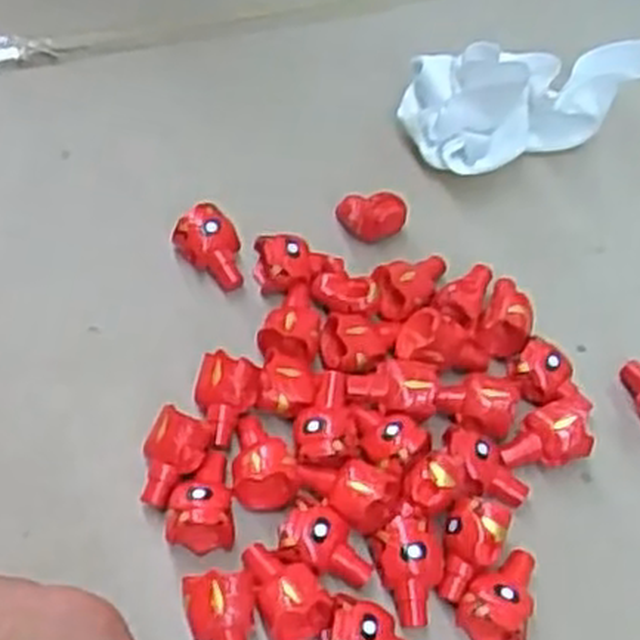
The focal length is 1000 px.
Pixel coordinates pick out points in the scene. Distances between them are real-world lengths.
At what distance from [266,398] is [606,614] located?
10.4 cm

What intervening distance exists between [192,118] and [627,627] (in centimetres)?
20.8

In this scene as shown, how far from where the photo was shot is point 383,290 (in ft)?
0.952

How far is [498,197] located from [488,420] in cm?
9.0

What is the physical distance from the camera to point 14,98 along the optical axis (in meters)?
0.337

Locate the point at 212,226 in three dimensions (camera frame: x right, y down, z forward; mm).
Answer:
(-32, -27, 293)

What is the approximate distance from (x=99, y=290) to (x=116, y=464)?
57 mm

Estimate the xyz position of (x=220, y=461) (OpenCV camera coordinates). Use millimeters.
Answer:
(-26, 38, 265)

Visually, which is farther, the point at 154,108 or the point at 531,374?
the point at 154,108

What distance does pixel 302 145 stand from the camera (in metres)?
0.338

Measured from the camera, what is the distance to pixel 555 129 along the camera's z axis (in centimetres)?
34.2

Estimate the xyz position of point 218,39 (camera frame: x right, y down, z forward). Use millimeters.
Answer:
(-36, -100, 360)

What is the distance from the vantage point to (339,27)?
373 mm

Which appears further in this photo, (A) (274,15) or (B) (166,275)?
(A) (274,15)

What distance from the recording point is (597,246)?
1.063 feet

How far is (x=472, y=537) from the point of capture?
24.8cm

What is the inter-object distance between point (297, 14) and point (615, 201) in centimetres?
13.5

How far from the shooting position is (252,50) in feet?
1.181

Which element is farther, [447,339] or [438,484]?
[447,339]

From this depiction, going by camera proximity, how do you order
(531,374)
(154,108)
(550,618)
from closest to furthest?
(550,618)
(531,374)
(154,108)

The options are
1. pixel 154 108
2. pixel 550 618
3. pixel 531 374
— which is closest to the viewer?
pixel 550 618

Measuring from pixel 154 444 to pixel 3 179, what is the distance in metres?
0.112

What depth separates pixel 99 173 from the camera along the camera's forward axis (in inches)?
12.72
